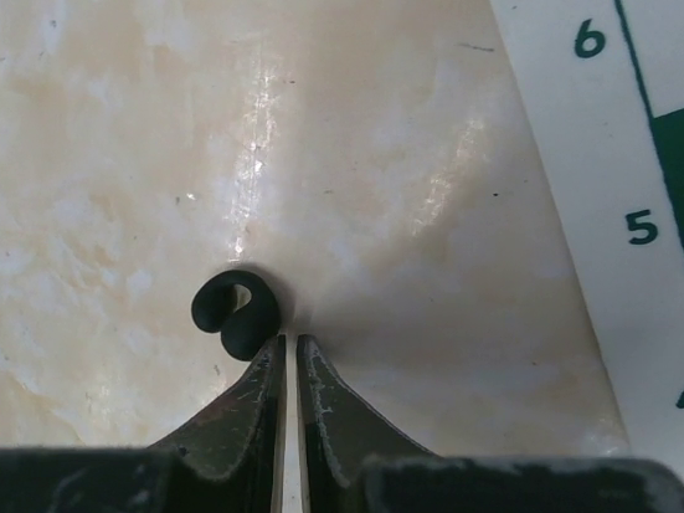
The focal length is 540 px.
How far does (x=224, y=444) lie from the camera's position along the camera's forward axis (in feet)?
0.243

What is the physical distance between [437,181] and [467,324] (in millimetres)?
35

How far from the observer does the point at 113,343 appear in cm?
18.6

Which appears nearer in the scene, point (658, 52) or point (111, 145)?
point (658, 52)

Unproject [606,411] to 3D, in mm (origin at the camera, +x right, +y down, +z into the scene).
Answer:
(59, 35, 122)

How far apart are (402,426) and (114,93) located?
4.97 inches

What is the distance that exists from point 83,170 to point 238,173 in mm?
61

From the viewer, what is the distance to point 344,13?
0.122 meters

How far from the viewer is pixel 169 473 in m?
0.032

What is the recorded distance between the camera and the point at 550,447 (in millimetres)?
129

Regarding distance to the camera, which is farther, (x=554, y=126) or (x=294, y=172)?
(x=294, y=172)

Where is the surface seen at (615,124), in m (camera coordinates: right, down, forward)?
(0.052, -0.025, 0.106)

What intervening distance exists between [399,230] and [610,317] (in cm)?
4.9

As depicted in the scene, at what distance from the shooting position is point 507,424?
13.2 centimetres

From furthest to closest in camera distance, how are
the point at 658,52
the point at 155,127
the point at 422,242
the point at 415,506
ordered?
the point at 155,127 > the point at 422,242 > the point at 658,52 > the point at 415,506

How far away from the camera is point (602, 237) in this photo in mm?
112

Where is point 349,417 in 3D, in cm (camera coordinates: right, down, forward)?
(0.1, 2.6, 8.7)

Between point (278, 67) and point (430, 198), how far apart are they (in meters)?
0.049

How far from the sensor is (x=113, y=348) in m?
0.187

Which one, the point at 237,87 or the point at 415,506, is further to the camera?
the point at 237,87

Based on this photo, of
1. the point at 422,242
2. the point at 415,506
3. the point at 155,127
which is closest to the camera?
the point at 415,506

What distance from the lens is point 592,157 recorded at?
109 mm

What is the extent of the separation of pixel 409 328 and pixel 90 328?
122mm
